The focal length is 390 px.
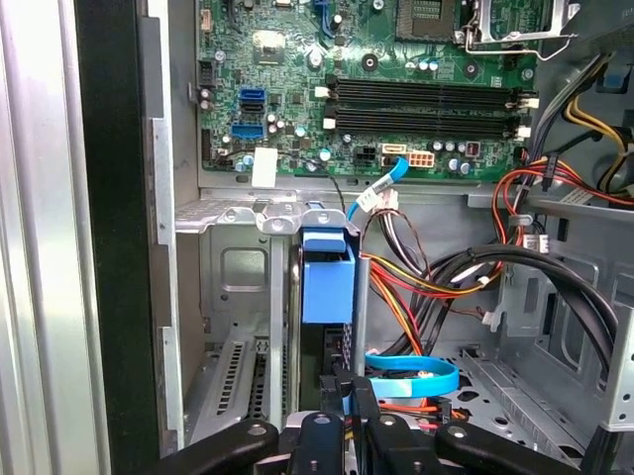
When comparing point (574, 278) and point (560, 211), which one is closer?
point (574, 278)

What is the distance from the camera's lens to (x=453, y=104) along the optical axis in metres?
0.290

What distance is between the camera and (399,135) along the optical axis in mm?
294

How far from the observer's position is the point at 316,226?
0.157 m

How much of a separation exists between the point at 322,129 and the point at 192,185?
0.103 m

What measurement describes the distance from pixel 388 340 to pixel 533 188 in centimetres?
17.0

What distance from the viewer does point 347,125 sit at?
0.286m

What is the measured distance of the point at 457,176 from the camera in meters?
0.307

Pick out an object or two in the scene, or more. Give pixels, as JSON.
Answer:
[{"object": "thin blue cable", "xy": [411, 381]}]

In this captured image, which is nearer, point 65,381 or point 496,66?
point 65,381

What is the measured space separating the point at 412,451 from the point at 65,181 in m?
0.134

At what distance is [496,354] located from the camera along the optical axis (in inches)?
13.60

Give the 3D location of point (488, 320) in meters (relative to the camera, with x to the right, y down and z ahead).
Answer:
(0.147, 0.066, 0.334)

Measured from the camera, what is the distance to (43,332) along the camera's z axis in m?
0.140

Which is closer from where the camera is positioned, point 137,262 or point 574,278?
point 137,262

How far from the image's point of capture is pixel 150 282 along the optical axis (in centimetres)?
14.2

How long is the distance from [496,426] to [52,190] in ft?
0.895

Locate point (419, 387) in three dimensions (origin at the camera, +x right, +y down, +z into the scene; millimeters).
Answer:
(45, 63, 170)
